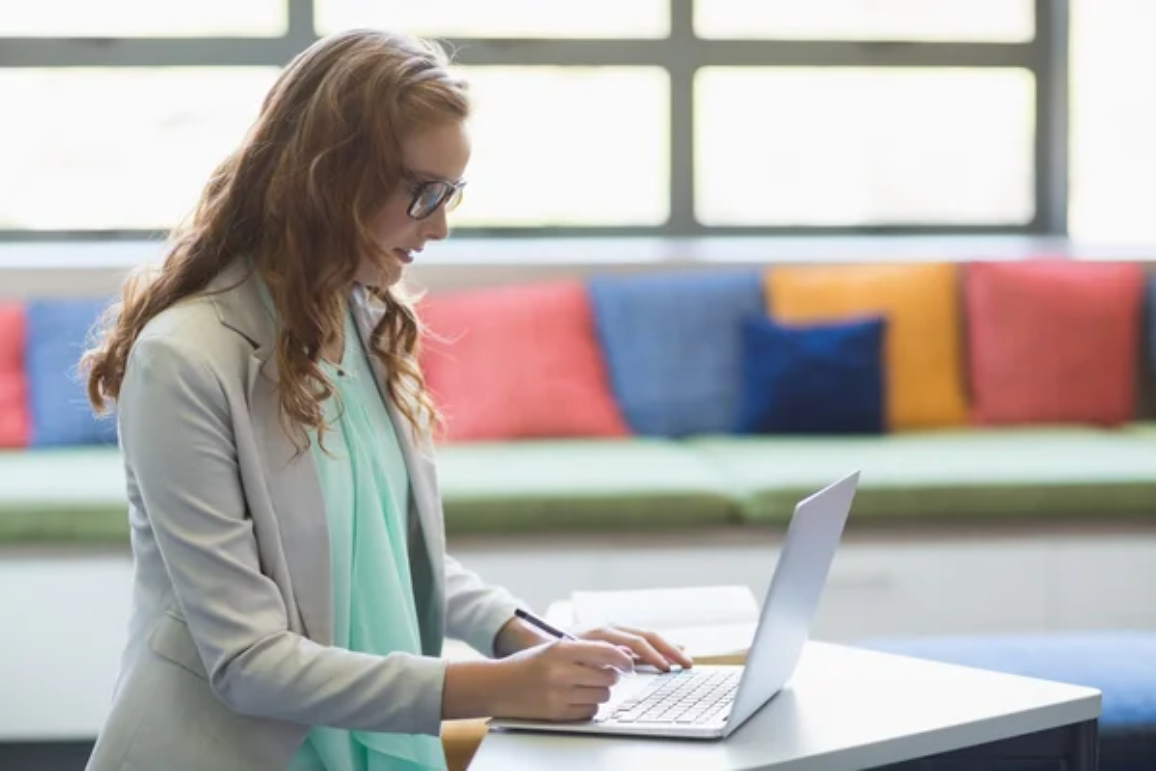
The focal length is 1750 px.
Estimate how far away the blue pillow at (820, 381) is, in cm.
435.2
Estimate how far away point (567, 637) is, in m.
1.94
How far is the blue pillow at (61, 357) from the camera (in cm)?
418.4
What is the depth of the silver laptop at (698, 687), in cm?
160.2
